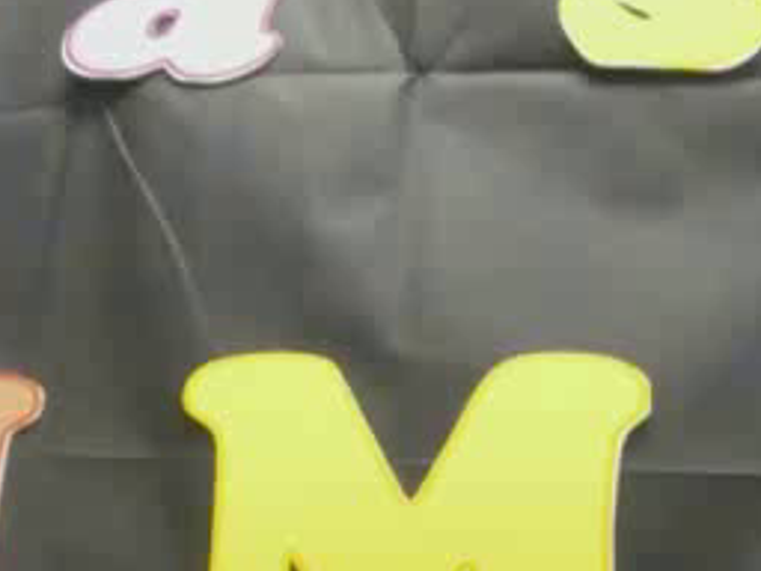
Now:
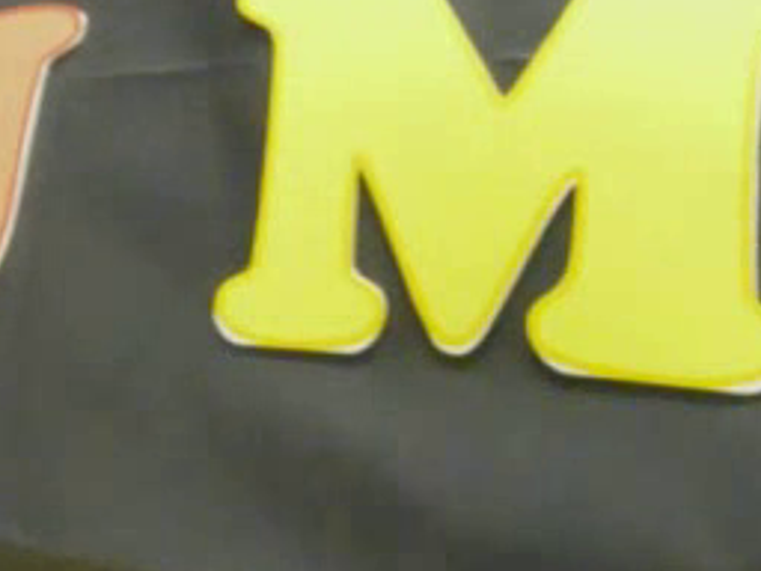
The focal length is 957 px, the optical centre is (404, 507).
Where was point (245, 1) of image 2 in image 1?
[188, 400]
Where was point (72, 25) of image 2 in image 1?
[31, 399]
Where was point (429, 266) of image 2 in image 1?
out of view
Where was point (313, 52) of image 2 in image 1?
[248, 455]
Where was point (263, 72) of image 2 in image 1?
[205, 470]
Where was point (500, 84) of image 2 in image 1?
[406, 489]
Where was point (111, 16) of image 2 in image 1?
[65, 393]
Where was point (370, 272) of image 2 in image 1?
out of view
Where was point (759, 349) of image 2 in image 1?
out of view
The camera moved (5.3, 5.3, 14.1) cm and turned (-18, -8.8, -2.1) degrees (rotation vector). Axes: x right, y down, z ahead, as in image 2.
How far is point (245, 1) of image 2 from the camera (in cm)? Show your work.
In image 1: (188, 400)
Lens distortion: too large to triangulate
Depth ~ 55.2 cm
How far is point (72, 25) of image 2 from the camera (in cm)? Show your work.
In image 1: (31, 399)
Lens distortion: too large to triangulate
Depth ~ 59.0 cm
